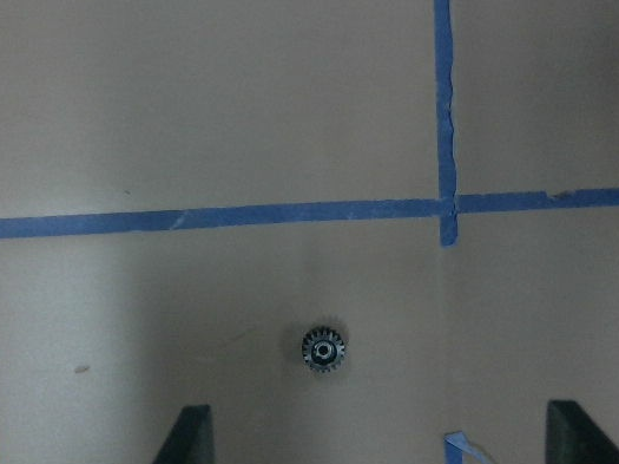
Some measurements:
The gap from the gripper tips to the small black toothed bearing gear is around 12.5 centimeters.
